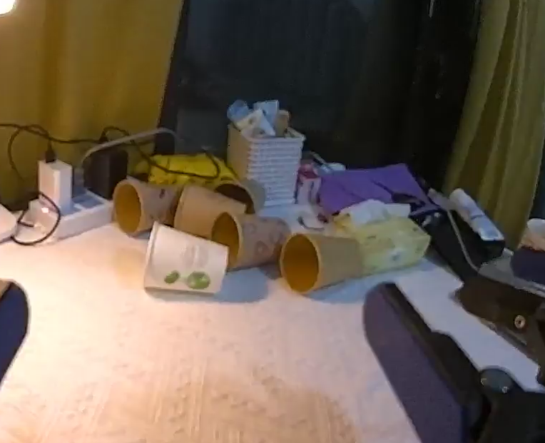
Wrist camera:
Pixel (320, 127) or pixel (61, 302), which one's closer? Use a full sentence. Looking at pixel (61, 302) and pixel (320, 127), what sits nearer the lens is pixel (61, 302).
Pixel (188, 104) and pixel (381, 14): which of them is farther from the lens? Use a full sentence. Comparing how far pixel (188, 104) and pixel (381, 14) are from the camera, the farther is pixel (381, 14).
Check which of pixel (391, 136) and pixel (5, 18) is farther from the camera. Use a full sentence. Of pixel (391, 136) and pixel (5, 18), the more distant from the viewpoint is pixel (391, 136).
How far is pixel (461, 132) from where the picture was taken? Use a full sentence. Pixel (461, 132) lies at roughly 1.145 m from the camera.
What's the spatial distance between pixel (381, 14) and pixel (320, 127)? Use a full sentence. The distance separating pixel (381, 14) and pixel (320, 127) is roughly 0.419 m.
